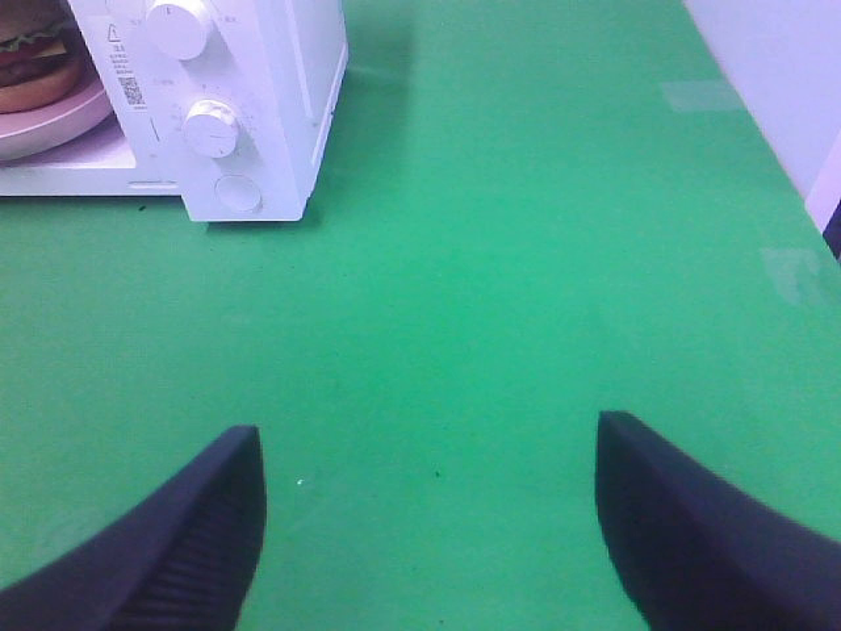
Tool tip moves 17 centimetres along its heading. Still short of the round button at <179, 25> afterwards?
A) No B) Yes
B
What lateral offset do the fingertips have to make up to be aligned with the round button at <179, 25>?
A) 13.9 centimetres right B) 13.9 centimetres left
B
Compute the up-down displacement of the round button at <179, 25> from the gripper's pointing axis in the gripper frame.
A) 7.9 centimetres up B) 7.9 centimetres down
A
